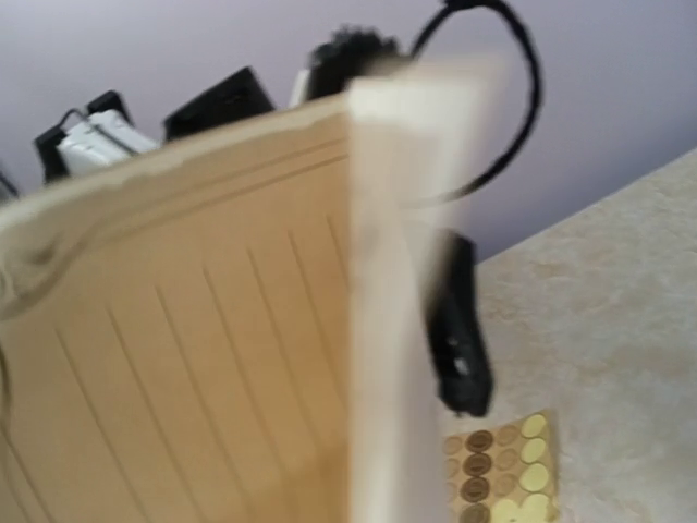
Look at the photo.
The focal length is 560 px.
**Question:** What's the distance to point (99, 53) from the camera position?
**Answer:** ~652 millimeters

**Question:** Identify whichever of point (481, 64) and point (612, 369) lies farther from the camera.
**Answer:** point (481, 64)

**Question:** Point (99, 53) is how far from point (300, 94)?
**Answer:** ~581 millimeters

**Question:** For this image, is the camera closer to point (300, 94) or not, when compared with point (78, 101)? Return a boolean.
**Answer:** true

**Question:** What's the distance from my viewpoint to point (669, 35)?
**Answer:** ~693 millimeters

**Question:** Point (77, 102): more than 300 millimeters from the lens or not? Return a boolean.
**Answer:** true

